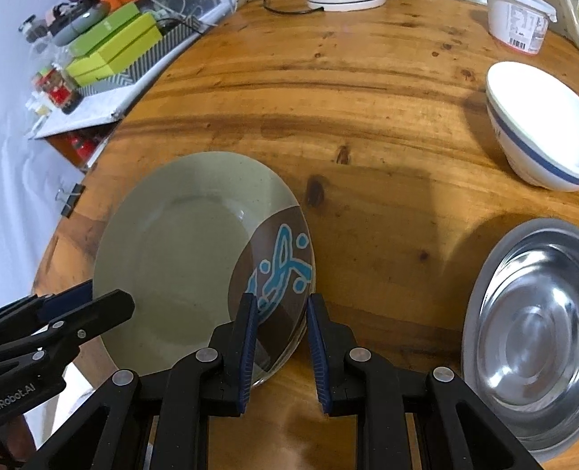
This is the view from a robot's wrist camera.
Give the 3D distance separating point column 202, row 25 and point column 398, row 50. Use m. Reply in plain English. The direct distance between point column 202, row 25 and point column 398, row 50 works out to 0.47 meters.
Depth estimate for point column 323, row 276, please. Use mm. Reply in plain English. From the viewpoint of this photo, point column 323, row 276 is 165 millimeters away.
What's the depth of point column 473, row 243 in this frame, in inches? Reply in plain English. The distance between the lens and point column 473, row 243 is 6 inches.
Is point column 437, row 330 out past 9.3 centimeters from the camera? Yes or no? yes
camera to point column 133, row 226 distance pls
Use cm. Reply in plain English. Point column 133, row 226 appears at a camera distance of 17 centimeters.
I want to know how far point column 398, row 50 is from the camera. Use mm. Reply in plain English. Point column 398, row 50 has a depth from the camera of 249 millimeters.
